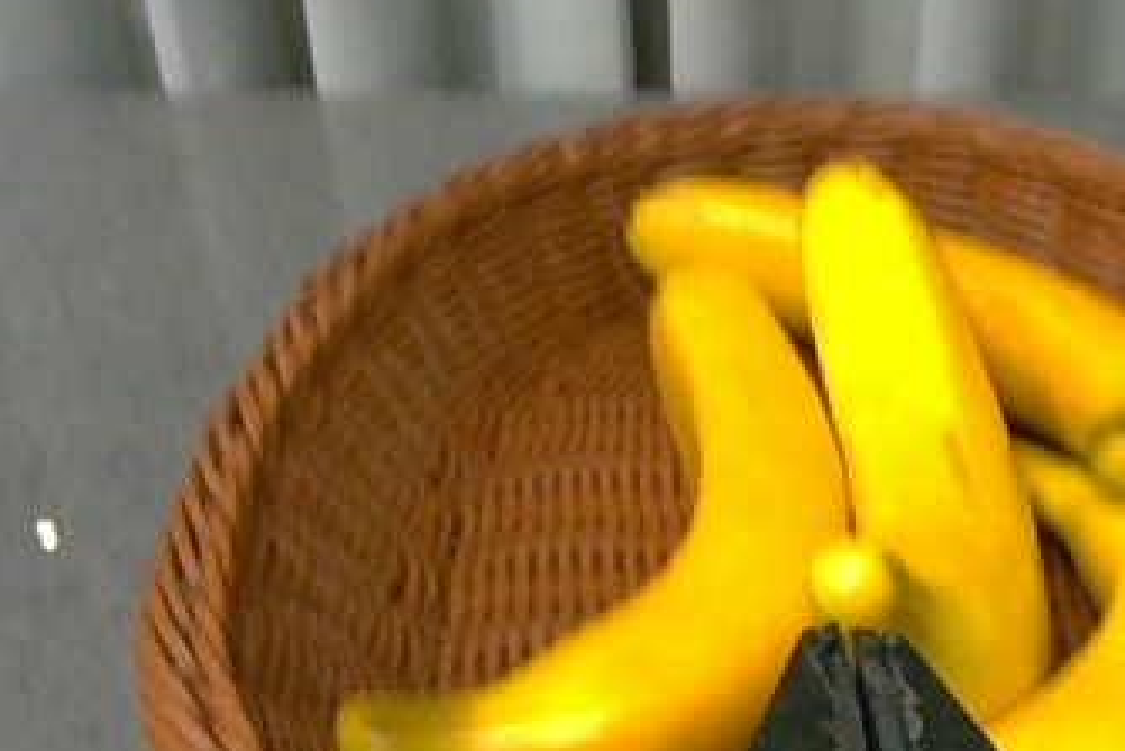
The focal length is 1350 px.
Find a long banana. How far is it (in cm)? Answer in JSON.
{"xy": [931, 463], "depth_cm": 29.2}
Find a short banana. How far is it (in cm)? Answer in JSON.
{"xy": [631, 715], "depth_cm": 25.2}
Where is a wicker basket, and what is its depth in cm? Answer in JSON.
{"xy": [436, 476], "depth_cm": 34.8}
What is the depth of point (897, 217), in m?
0.350
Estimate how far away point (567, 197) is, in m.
0.407
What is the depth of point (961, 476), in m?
0.288
